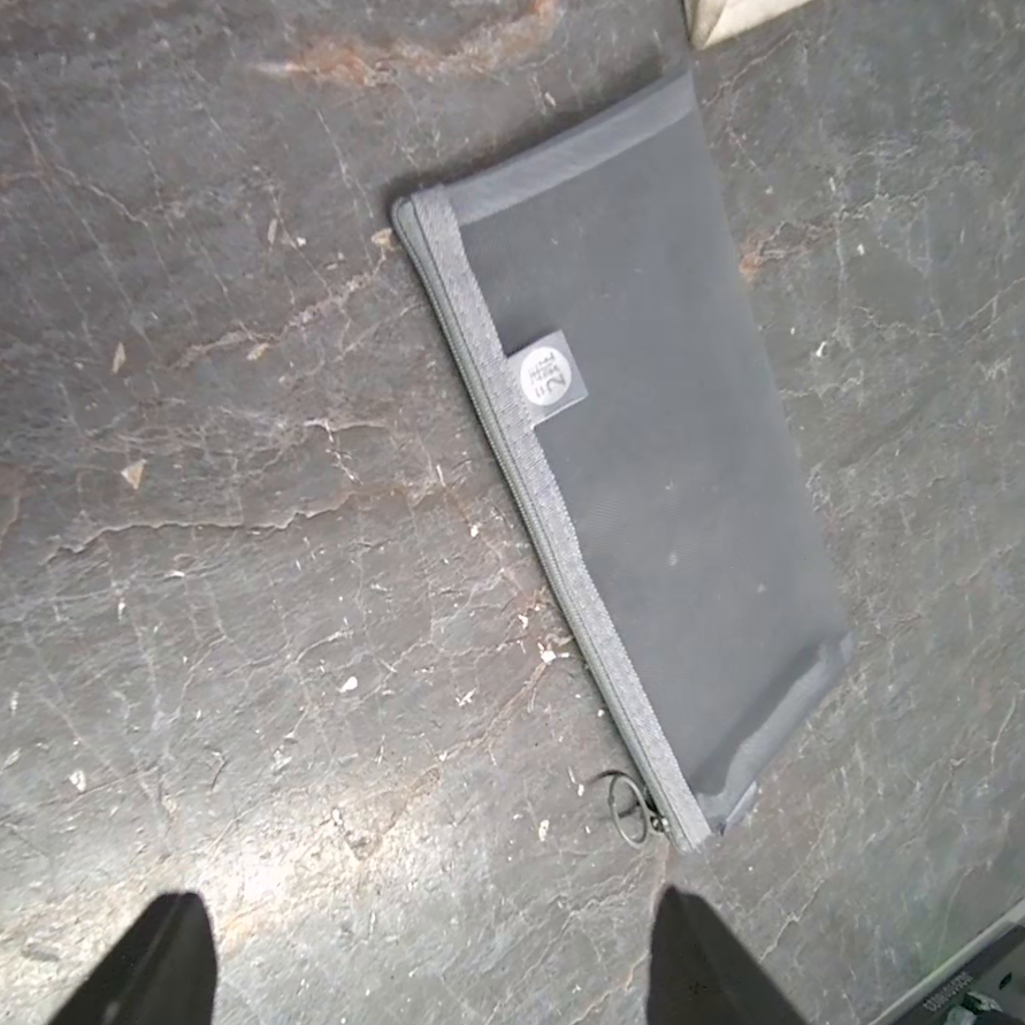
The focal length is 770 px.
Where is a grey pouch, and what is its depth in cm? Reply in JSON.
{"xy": [572, 254], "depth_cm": 23.9}
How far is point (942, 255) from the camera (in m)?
0.358
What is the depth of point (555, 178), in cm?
23.4
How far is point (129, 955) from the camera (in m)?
0.081
